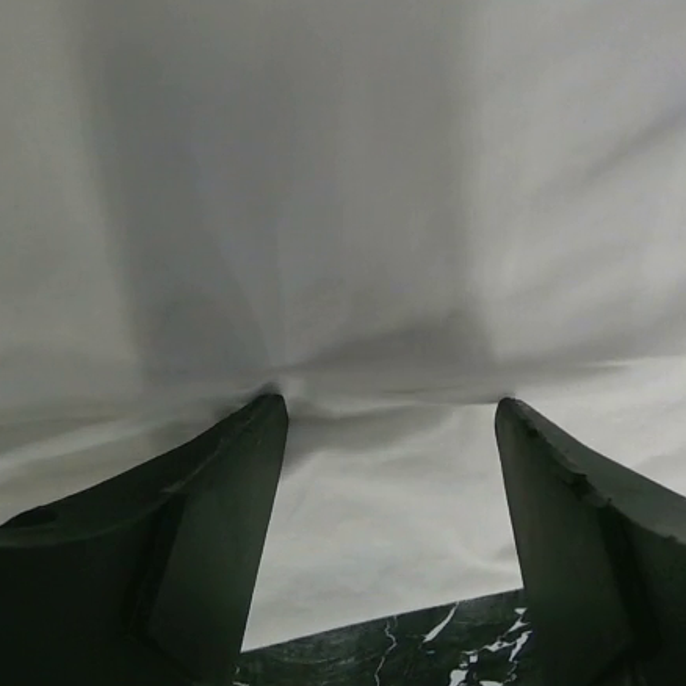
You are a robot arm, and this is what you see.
approach-axis distance from the gripper tips to the cloth at (406, 190) (inches): 1.1
